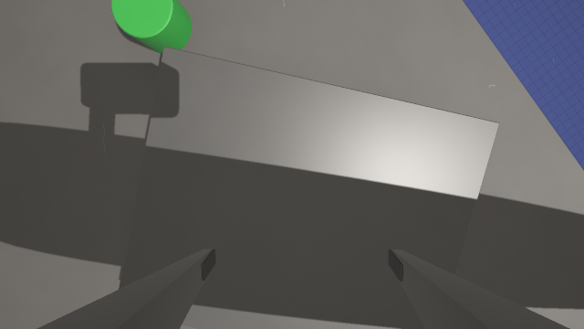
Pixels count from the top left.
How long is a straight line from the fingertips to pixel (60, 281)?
269 millimetres
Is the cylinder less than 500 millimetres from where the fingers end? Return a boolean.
True
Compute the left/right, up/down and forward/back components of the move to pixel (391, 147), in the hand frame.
Right 67 millimetres, up 59 millimetres, forward 55 millimetres
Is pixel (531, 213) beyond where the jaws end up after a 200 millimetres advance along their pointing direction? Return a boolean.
False
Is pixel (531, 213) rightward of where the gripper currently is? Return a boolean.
True
